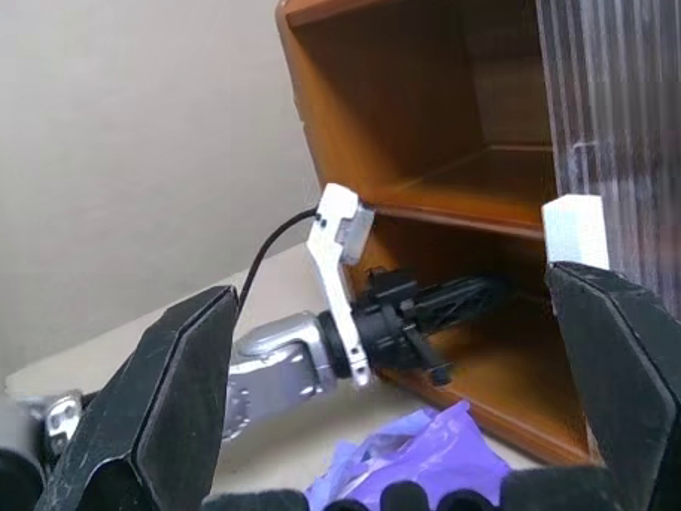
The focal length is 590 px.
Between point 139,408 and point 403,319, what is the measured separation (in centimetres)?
26.8

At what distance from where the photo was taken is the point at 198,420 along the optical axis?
0.082 metres

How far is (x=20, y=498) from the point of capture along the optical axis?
26.9 cm

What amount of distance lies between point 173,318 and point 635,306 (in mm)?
68

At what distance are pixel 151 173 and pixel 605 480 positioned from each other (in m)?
0.734

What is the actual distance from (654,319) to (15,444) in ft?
0.938

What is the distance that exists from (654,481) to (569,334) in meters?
0.028

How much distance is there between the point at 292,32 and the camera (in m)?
0.323

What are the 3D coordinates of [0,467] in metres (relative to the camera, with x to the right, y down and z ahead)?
(-0.157, 0.098, 0.264)

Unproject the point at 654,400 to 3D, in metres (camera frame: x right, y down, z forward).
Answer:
(0.038, 0.017, 0.071)

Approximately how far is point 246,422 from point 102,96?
1.685 ft

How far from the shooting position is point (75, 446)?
0.225 ft

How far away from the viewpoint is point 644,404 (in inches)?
2.91

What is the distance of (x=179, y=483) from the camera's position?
75mm

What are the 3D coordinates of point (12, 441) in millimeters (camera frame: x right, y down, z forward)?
(-156, 89, 273)

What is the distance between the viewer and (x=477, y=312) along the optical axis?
1.197 ft

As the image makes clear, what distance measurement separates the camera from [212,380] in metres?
0.088

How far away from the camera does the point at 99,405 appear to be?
0.244 ft
